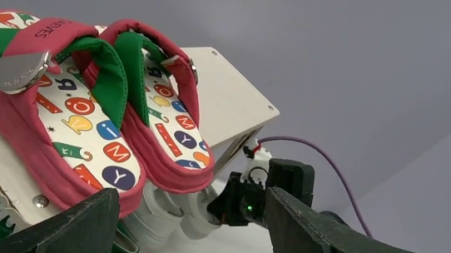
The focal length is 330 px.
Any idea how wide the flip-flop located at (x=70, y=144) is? About 11.3 centimetres.
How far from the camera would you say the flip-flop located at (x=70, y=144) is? The flip-flop located at (x=70, y=144) sits about 25.0 centimetres away.
